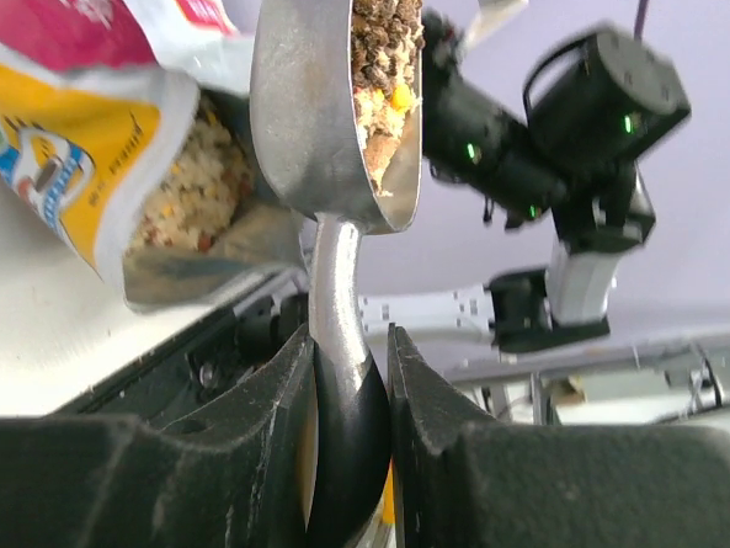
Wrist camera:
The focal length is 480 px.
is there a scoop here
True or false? true
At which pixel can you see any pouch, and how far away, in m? (83, 157), 0.303m
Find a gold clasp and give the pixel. This image doesn't seem to have a gold clasp in it.
